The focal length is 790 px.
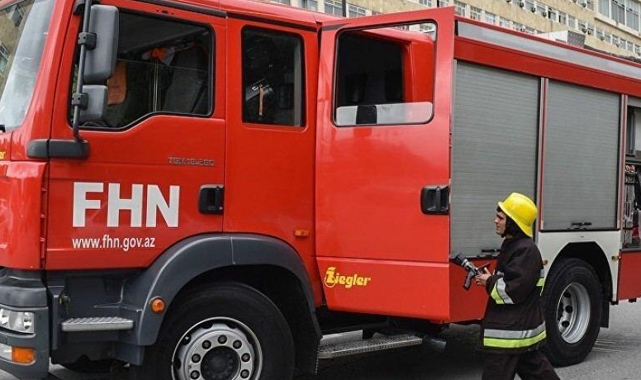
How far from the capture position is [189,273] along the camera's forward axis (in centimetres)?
469

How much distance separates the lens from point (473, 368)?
705 centimetres

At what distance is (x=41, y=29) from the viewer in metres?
4.59

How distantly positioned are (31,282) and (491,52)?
3.65 meters

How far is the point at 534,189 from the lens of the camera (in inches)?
258

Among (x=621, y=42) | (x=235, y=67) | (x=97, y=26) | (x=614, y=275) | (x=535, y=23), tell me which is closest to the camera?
(x=97, y=26)

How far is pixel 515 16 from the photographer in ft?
190

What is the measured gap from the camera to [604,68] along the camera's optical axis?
7.35 metres

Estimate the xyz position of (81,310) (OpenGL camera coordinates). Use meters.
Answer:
(-1.38, -0.69, -4.52)

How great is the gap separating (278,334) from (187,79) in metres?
1.72

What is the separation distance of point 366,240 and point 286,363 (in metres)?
1.00

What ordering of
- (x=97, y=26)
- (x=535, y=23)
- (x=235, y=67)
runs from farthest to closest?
(x=535, y=23), (x=235, y=67), (x=97, y=26)

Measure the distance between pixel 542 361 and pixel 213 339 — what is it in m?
2.15

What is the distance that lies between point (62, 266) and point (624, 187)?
5.46m

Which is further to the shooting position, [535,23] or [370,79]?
[535,23]

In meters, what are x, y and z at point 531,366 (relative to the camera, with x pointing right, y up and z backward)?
(1.38, -1.16, -5.23)

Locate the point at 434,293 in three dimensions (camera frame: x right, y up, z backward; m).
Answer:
(0.75, -0.69, -5.30)

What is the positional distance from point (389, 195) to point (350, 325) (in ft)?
3.69

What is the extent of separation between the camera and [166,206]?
4.77 metres

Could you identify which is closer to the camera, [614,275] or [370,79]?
[370,79]

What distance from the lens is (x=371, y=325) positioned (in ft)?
19.6

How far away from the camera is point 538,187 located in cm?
659
